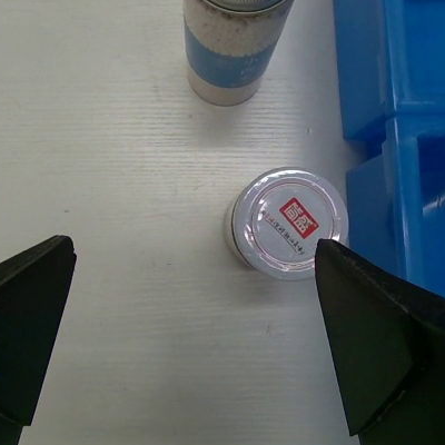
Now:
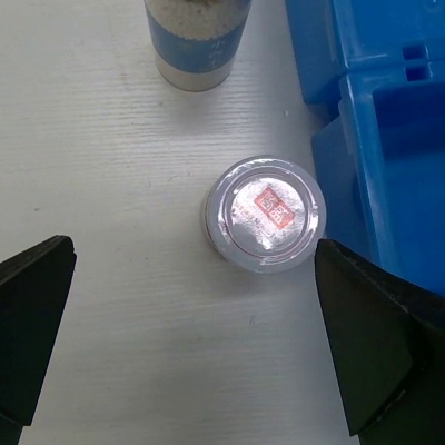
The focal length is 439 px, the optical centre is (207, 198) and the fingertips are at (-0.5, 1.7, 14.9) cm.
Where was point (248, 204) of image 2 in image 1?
[274, 212]
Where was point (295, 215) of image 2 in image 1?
[318, 225]
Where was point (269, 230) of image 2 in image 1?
[293, 239]
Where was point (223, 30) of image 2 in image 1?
[257, 48]
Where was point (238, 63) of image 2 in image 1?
[267, 81]
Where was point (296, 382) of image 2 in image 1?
[309, 393]
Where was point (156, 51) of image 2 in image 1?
[190, 66]
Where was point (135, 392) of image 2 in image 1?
[145, 396]
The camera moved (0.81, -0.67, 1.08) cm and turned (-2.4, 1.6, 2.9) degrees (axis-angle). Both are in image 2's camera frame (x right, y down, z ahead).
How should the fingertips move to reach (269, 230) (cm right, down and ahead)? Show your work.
Match in image 1: (293, 239)
Lens distortion: small
With the camera's turn undone = (293, 239) rotated by (2.4, -1.6, -2.9) degrees = (282, 216)
Disparity in y = 216 − 230 = -14 px
Pixels from centre = 216 − 198 = 18 px
Depth = (focal length × move down − pixels from centre × move ahead) / disparity = (439 × (-0.67) − 18 × 1.08) / (-14) = (-294.13 − 19.44) / (-14) = -313.57 / (-14) = 22.4 cm
Right of the camera = (x − centre x) × depth / focal length = (269 − 207) × 22.4 / 439 = 3.2 cm
Down from the camera = (y − centre y) × depth / focal length = (230 − 198) × 22.4 / 439 = 1.6 cm
Offset = (right, down, depth) − fingertips = (3.2, 1.6, 22.4) − (-0.5, 1.7, 14.9) = (3.7, -0.1, 7.5) cm
Would the fingertips close on that exact spot? no
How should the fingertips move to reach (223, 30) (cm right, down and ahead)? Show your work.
Match in image 1: (257, 48)
Lens distortion: small
With the camera's turn undone = (257, 48) rotated by (2.4, -1.6, -2.9) degrees = (237, 26)
Disparity in x = 237 − 223 = 14 px
Pixels from centre = 237 − 207 = 30 px
Depth = (focal length × move right − pixels from centre × move ahead) / disparity = (439 × 0.81 − 30 × 1.08) / 14 = (355.59 − 32.4) / 14 = 323.19 / 14 = 23.1 cm
Right of the camera = (x − centre x) × depth / focal length = (223 − 207) × 23.1 / 439 = 0.8 cm
Down from the camera = (y − centre y) × depth / focal length = (30 − 198) × 23.1 / 439 = -8.8 cm
Offset = (right, down, depth) − fingertips = (0.8, -8.8, 23.1) − (-0.5, 1.7, 14.9) = (1.3, -10.5, 8.2) cm
Would the fingertips close on that exact spot? no
